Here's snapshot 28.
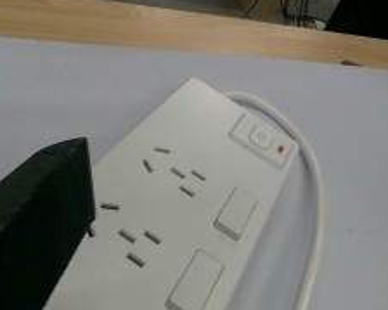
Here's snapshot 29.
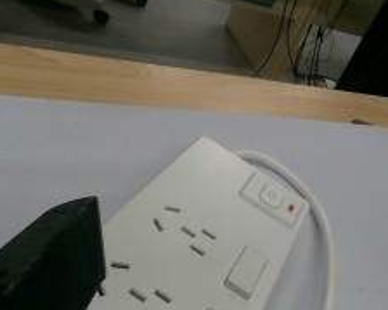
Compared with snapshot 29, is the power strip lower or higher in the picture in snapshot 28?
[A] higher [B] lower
[A] higher

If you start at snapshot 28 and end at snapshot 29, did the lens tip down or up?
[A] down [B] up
[B] up

